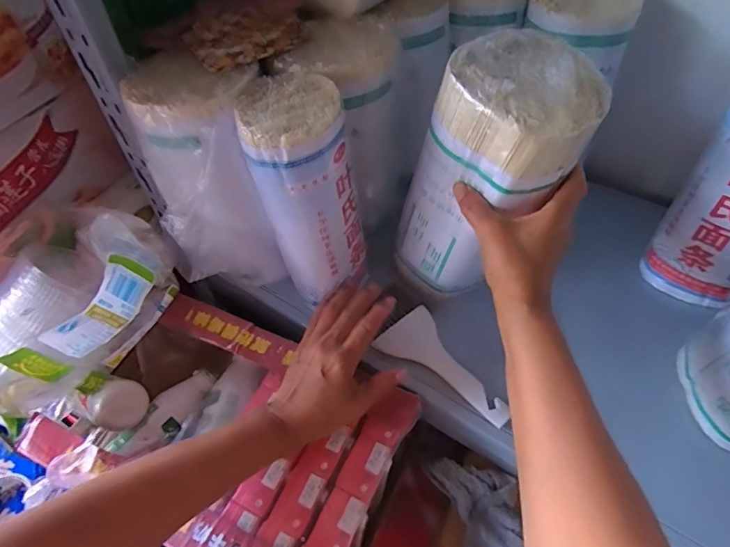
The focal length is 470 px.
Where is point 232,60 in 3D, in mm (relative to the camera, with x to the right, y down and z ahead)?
(-112, -180, 395)

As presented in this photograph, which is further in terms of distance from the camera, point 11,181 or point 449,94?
point 11,181

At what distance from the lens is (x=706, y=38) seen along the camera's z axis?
1.587 ft

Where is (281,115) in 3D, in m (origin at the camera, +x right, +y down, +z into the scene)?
(-0.063, -0.119, 0.352)

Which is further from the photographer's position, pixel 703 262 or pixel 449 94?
pixel 703 262

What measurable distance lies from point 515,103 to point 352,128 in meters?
0.161

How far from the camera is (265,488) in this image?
0.402m

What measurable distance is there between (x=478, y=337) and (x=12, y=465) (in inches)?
24.84

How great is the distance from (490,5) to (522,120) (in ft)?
0.824

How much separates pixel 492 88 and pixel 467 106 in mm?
22

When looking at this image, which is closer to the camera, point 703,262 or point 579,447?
point 579,447

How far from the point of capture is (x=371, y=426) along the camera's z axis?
1.417ft

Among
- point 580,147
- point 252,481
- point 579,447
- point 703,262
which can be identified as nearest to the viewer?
point 579,447

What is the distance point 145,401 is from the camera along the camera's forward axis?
1.587 feet

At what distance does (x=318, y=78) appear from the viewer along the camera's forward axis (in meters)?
0.388

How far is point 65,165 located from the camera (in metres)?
0.535

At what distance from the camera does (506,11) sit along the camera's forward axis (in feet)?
1.649

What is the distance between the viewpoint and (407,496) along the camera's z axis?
52.3 centimetres

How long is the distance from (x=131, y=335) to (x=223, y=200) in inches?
7.03

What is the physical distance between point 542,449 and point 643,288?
1.248 feet

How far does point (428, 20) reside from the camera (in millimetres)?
471

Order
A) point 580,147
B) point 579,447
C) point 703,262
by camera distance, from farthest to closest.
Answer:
1. point 703,262
2. point 580,147
3. point 579,447

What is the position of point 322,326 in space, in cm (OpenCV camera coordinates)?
(-4.0, 5.0, 44.3)
